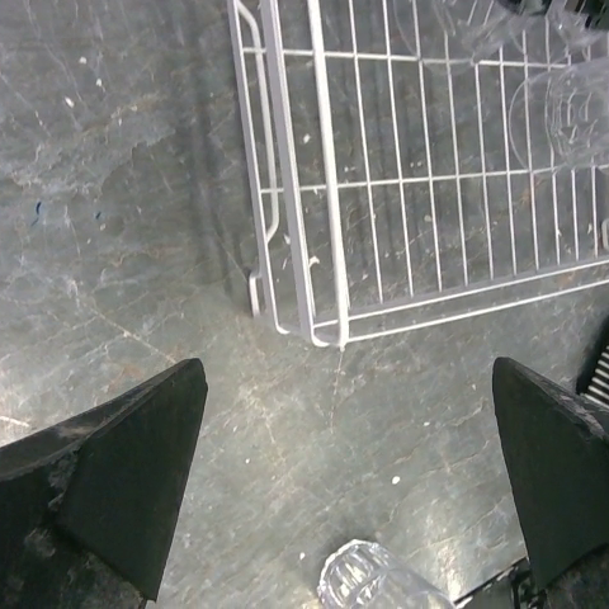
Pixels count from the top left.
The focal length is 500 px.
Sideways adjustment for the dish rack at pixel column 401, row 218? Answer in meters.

My estimate is 0.043 m right.

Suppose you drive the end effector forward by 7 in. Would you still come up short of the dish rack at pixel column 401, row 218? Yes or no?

Yes

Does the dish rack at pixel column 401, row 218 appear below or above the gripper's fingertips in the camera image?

In the camera image, the dish rack at pixel column 401, row 218 is above the gripper's fingertips.

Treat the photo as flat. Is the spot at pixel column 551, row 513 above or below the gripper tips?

In the photo, the spot at pixel column 551, row 513 is below the gripper tips.

